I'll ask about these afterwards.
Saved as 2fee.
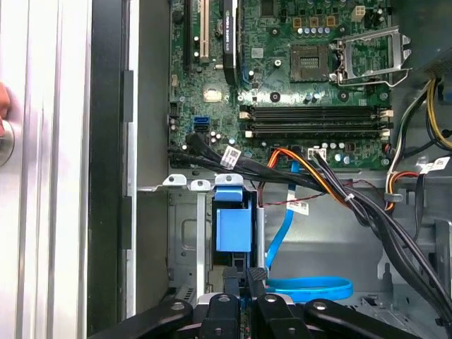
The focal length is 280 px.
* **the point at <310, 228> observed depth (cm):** 32.4
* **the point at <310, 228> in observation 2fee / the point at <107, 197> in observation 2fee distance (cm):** 23.8
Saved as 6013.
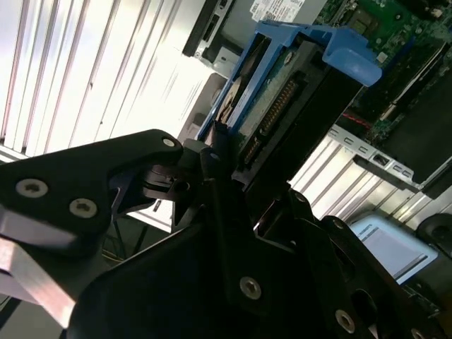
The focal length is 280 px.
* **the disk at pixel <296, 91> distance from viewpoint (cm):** 10.8
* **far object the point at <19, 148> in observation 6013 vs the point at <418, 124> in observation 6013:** point at <19, 148> in observation 6013
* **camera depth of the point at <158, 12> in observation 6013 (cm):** 42.1
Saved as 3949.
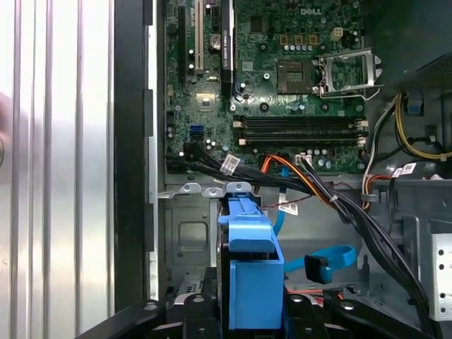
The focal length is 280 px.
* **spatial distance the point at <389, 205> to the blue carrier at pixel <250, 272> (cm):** 23.0
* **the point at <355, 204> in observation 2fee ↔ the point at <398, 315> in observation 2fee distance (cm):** 13.6
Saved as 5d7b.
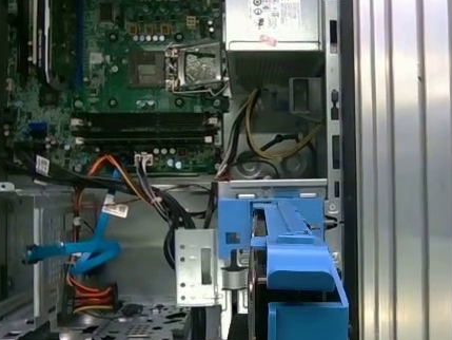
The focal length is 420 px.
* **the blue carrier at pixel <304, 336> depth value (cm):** 10.6
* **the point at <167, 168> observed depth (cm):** 47.9
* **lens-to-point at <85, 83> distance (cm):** 48.6
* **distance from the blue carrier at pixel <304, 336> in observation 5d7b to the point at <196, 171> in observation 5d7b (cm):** 38.0
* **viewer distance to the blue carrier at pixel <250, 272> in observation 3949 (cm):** 10.6
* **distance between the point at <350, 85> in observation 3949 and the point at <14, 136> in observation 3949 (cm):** 42.3
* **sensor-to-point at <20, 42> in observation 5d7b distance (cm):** 48.8
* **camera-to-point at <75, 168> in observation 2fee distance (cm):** 35.0
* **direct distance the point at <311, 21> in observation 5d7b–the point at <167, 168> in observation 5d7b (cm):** 22.9
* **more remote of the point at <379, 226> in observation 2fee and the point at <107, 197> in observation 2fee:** point at <379, 226> in observation 2fee
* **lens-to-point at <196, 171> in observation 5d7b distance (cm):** 48.0
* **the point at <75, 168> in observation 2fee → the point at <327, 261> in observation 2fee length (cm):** 32.6
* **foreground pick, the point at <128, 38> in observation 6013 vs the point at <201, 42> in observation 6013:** point at <201, 42> in observation 6013
